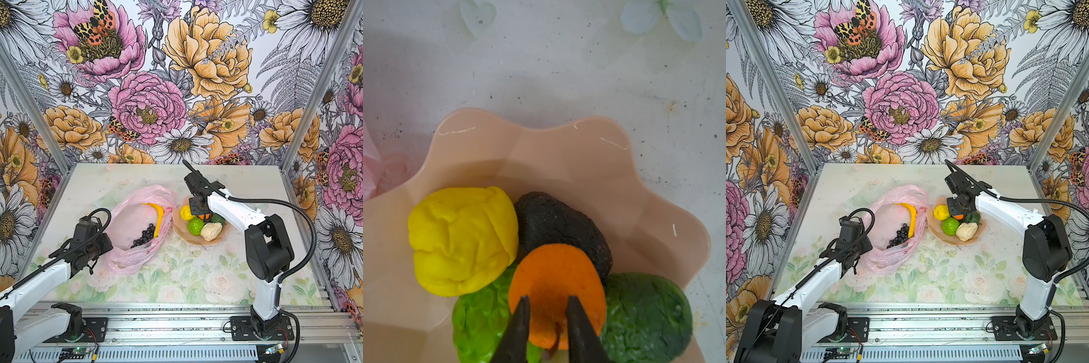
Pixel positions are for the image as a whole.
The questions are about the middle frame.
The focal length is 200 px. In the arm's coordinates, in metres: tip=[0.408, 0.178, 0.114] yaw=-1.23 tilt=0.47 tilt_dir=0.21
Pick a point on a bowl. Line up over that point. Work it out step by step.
Bowl: at (562, 164)
Where the gripper would land: (546, 308)
Gap right in the picture ≈ 0.018 m
Gap up in the picture ≈ 0.071 m
Picture right, in the arm's axes = (cos(yaw), sin(yaw)) = (cos(-1.23), sin(-1.23)) = (0.334, -0.942)
Picture up, in the arm's axes = (-sin(yaw), cos(yaw)) = (0.942, 0.334)
Move = gap right × picture right + gap up × picture up = 0.018 × (0.334, -0.942) + 0.071 × (0.942, 0.334) = (0.073, 0.007) m
Goal = tip + move = (0.408, 0.178) + (0.073, 0.007) = (0.481, 0.185) m
Length of the move = √(0.073² + 0.007²) = 0.073 m
Lined up to begin with (within 0.02 m)? 0.073 ≥ 0.02, so no
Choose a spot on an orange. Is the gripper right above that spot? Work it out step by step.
Orange: at (556, 269)
Where the gripper would land: (546, 308)
Gap right in the picture ≈ 0.006 m
Gap up in the picture ≈ 0.014 m
Picture right, in the arm's axes = (cos(yaw), sin(yaw)) = (cos(-1.23), sin(-1.23)) = (0.334, -0.942)
Picture up, in the arm's axes = (-sin(yaw), cos(yaw)) = (0.942, 0.334)
Move = gap right × picture right + gap up × picture up = 0.006 × (0.334, -0.942) + 0.014 × (0.942, 0.334) = (0.015, -0.001) m
Goal = tip + move = (0.408, 0.178) + (0.015, -0.001) = (0.423, 0.177) m
Length of the move = √(0.015² + (-0.001)²) = 0.015 m
Lined up (within 0.02 m)? 0.015 < 0.02, so yes
